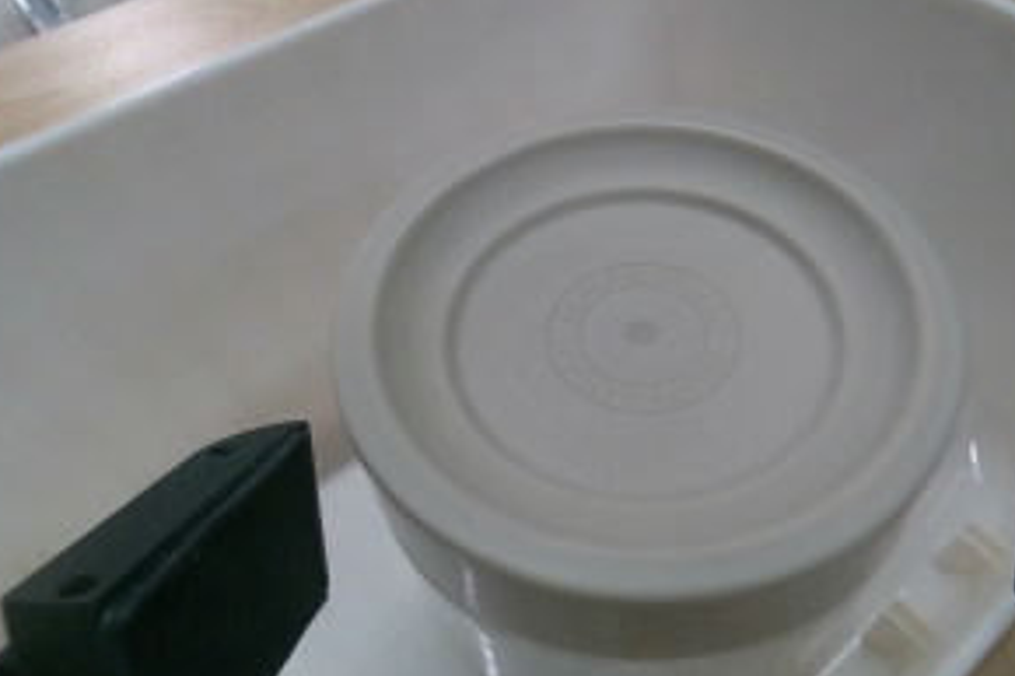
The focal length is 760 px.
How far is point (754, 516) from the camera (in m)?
0.08
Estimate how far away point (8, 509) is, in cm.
14.4
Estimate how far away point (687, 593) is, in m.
0.07
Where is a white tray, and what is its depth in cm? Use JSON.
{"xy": [103, 271], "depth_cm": 13.1}
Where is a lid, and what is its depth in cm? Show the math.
Pixel: (649, 330)
Edges: (338, 375), (957, 348)
Size in pixels = √((957 − 338)² + (375 − 348)²) = 620 px
True size ≈ 7.5 cm
Depth = focal length × true size ÷ size in pixels = 760 × 7.5 ÷ 620 = 9.2 cm
